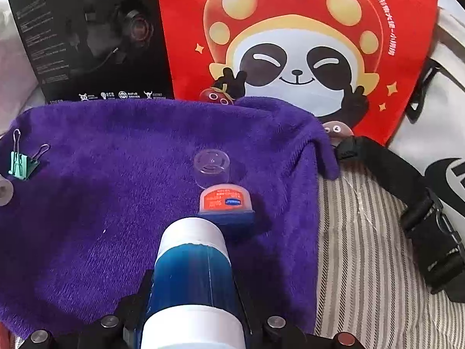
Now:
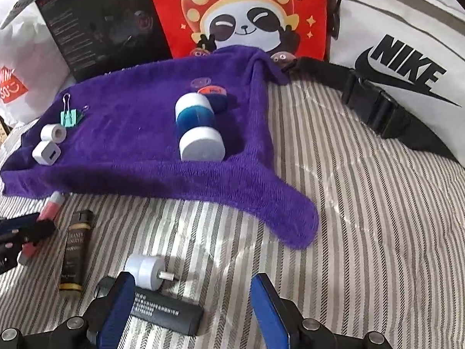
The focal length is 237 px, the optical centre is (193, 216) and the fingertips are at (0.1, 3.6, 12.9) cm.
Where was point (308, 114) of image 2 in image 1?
[360, 249]
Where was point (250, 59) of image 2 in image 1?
[299, 133]
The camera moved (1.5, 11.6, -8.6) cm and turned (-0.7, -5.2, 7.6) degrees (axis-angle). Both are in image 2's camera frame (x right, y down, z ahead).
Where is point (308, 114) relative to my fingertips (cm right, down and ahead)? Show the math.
In image 1: (360, 249)
Lens distortion: too large to triangulate
Depth ≈ 21.6 cm
Right of the camera ≈ 12.3 cm
Down from the camera ≈ -10.9 cm
From the fingertips = (right, down, depth) - fingertips = (12.3, -10.9, 21.6) - (0.1, 3.6, 12.9) = (12.2, -14.5, 8.7) cm
Between the fingers? no
